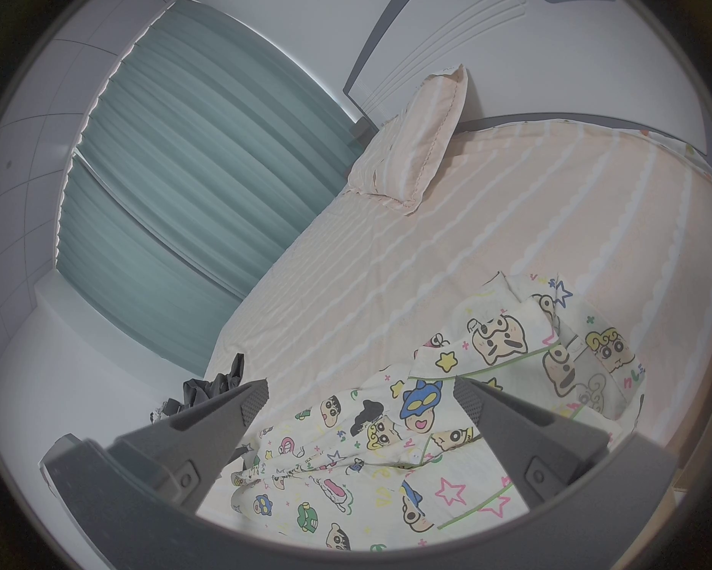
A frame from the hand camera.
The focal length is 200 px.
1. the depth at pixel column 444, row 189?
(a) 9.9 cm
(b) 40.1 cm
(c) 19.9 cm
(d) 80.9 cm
(b) 40.1 cm
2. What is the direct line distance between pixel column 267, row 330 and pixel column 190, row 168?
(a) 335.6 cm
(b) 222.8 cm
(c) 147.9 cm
(c) 147.9 cm
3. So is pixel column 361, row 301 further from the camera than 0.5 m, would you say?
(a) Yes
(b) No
(b) No
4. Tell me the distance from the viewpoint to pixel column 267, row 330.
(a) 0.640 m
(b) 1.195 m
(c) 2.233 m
(a) 0.640 m
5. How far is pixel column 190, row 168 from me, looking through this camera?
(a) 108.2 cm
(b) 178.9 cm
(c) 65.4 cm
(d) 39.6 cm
(a) 108.2 cm
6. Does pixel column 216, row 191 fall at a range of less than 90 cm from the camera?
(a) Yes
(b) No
(b) No
